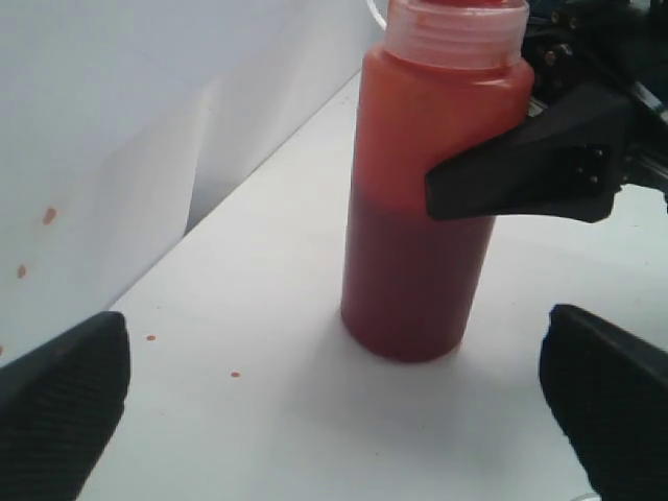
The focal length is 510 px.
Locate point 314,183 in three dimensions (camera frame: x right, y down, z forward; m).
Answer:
(-0.015, -0.037, 0.431)

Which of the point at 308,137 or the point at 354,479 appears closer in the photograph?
the point at 354,479

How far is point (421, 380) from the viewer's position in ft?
0.867

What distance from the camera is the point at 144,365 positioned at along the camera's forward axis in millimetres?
261

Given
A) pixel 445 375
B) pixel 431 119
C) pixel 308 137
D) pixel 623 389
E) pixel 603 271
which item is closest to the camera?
pixel 623 389

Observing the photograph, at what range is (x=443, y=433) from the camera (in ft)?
0.785

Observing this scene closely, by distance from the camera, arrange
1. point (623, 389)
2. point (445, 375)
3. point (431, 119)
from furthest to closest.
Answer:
point (445, 375)
point (431, 119)
point (623, 389)

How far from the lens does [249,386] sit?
255 millimetres

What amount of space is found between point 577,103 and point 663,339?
185 millimetres

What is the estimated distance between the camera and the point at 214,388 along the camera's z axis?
0.827 ft

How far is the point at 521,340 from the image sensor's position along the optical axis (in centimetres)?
29.2

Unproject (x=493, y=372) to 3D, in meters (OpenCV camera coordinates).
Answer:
(0.084, 0.076, 0.271)

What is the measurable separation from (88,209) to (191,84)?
10.4 cm

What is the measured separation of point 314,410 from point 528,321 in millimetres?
141

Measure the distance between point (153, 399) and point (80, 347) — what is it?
17.6cm

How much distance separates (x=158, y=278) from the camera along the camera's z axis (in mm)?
319

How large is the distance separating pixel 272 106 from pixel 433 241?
10.13 inches

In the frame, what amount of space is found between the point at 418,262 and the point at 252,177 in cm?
23.0

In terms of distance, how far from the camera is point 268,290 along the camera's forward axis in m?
0.315

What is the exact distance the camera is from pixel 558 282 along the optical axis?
33.8 centimetres

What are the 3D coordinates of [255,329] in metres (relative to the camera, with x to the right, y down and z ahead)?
(-0.043, 0.057, 0.288)

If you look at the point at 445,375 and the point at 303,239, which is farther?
the point at 303,239

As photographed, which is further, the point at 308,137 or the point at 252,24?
the point at 308,137
